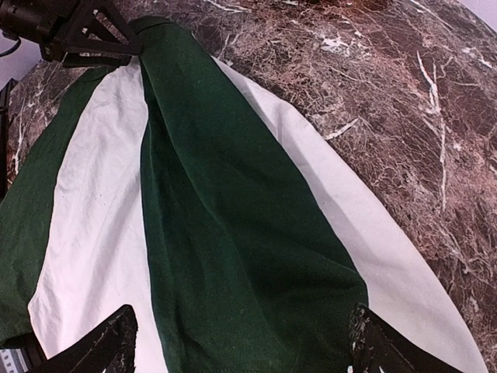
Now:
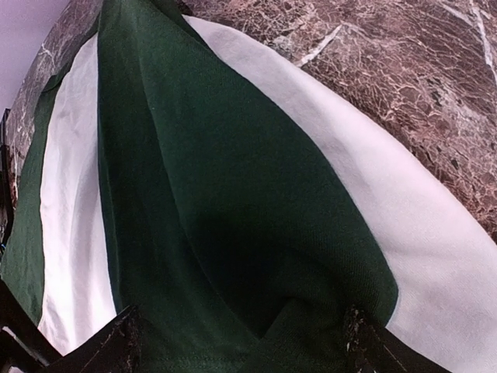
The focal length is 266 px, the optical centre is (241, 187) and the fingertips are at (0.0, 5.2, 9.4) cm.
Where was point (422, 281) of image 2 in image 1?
[381, 281]
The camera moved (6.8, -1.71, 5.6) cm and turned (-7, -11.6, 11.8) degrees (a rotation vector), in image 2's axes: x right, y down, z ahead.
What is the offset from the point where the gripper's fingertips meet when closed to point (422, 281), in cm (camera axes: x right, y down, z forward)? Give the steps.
Same point in image 1: (381, 281)
Lens distortion: noticeable, but triangulation still works here
Without the rotation = (381, 281) rotated by (7, 11.6, -11.8) degrees = (469, 217)
Shift in y = 217 − 281 = -64 px
Pixels from centre = 217 − 187 = 30 px
Depth = (focal length × move down − pixels from centre × move ahead) ÷ shift = (266 × (-1.71) − 30 × 5.6) ÷ (-64) = (-454.86 − 168) ÷ (-64) = -622.86 ÷ (-64) = 9.7 cm
Right of the camera ≈ 8.3 cm
Down from the camera ≈ 4.3 cm
From the fingertips = (right, down, depth) − fingertips = (8.3, 4.3, 9.7) − (0.0, 5.2, 9.4) = (8.3, -0.9, 0.3) cm
Would closing now pinch that exact spot? no
